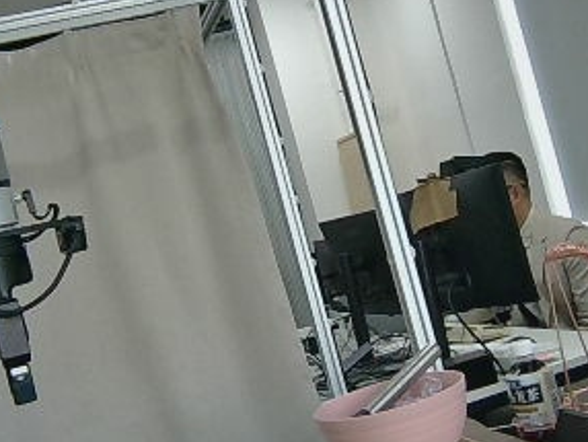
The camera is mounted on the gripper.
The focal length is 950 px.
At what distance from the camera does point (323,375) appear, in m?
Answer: around 2.06 meters
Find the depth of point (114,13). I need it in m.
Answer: around 1.96 meters
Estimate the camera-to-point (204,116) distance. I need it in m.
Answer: around 2.01 meters
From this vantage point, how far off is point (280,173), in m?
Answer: around 2.05 meters
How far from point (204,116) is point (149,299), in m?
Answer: around 0.40 meters
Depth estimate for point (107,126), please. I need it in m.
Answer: around 1.97 meters
